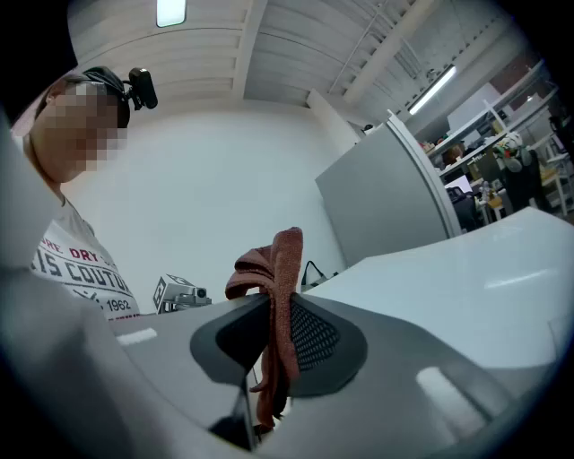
From the lens, pixel (302, 213) is about 0.860 m away.
Pixel (398, 160) lies at roughly 0.430 m from the camera.
The distance separating pixel (195, 179) and pixel (346, 252) is roughly 0.999 m.
The distance from the camera to pixel (195, 179) is 0.715 m.
The distance from the camera to pixel (371, 285) is 0.197 m.
The range from the camera to pixel (343, 211) is 0.697 m.
From the lens, pixel (211, 166) is about 0.772 m away.
The estimated distance from pixel (211, 166) to pixel (398, 160) is 1.016 m.
